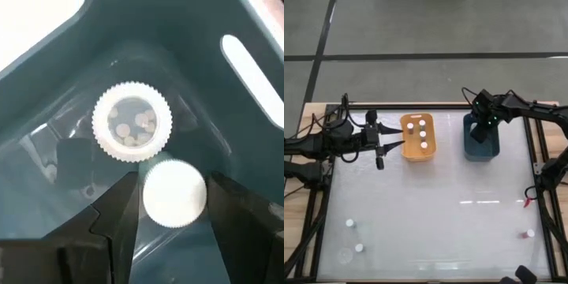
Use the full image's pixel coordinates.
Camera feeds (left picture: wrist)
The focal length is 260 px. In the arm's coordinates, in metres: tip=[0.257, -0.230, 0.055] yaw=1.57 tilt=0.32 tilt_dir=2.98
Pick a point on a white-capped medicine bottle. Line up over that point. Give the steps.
White-capped medicine bottle: pixel (173, 195)
Where the gripper would land: (177, 185)
Error right in the picture ≈ -0.004 m
Error up in the picture ≈ 0.001 m
Picture right, in the arm's axes = (cos(yaw), sin(yaw)) = (cos(1.57), sin(1.57)) = (0.001, 1.000)
Picture up, in the arm's axes = (-sin(yaw), cos(yaw)) = (-1.000, 0.001)
Move = error right * picture right + error up * picture up = -0.004 * (0.001, 1.000) + 0.001 * (-1.000, 0.001) = (-0.001, -0.004) m
New position = tip + move = (0.257, -0.230) + (-0.001, -0.004) = (0.256, -0.234) m
Distance to move = sqrt((-0.001)^2 + (-0.004)^2) = 0.004 m
Lined up before moving (within 0.02 m)? 0.004 < 0.02, so yes
